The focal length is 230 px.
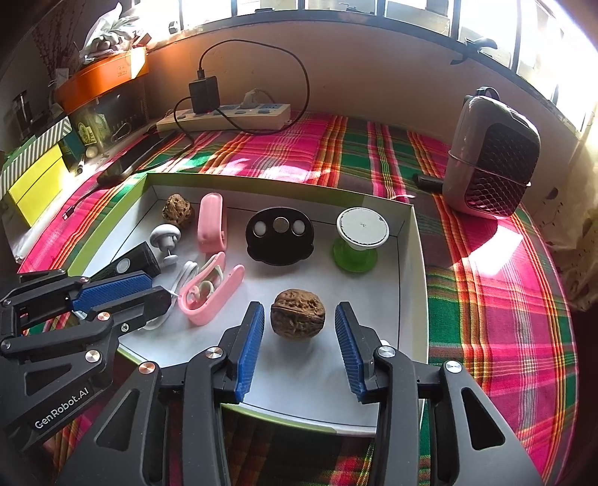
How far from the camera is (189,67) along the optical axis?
348mm

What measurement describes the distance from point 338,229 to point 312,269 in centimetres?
3.5

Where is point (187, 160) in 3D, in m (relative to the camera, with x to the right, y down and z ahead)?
(-0.147, -0.120, 0.264)

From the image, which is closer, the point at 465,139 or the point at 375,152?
the point at 465,139

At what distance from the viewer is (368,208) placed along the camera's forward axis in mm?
162

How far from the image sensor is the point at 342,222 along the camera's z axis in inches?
5.58

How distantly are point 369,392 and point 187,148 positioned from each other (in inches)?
13.98

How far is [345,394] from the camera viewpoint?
0.11 meters

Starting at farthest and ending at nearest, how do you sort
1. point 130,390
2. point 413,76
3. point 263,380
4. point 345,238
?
1. point 413,76
2. point 345,238
3. point 263,380
4. point 130,390

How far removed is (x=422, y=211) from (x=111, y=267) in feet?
0.92

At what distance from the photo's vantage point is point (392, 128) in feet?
1.17

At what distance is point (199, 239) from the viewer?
5.92 inches

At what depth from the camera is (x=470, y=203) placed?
0.610ft

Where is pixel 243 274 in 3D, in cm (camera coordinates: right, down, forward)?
(-3.6, 1.5, 14.9)

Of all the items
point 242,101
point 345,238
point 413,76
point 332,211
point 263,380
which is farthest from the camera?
point 242,101

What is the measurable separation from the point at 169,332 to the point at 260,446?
0.09 metres

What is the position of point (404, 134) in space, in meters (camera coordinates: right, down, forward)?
(0.193, -0.209, 0.343)

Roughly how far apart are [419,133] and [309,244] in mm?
379

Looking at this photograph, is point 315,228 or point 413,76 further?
point 413,76

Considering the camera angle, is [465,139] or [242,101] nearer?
[465,139]

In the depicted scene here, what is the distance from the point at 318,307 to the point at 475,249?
0.569 ft

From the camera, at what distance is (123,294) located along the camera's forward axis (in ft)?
0.37

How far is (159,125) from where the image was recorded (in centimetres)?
33.6
